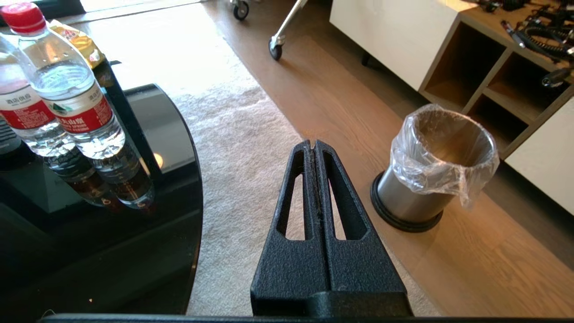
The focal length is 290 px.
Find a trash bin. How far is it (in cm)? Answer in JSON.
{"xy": [443, 166], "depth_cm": 64.7}
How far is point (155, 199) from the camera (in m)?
0.41
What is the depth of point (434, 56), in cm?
101.7
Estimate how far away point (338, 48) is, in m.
1.49
